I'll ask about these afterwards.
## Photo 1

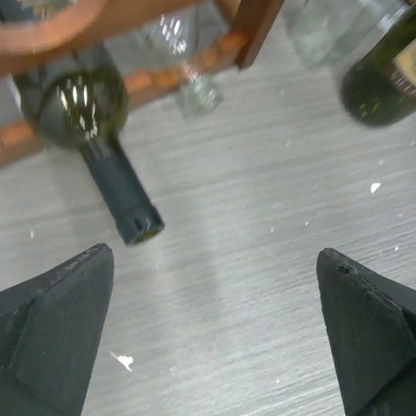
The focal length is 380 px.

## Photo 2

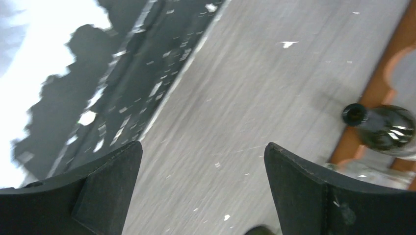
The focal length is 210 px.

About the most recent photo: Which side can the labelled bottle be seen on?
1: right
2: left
1
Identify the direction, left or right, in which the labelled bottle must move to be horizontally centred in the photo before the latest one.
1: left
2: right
2
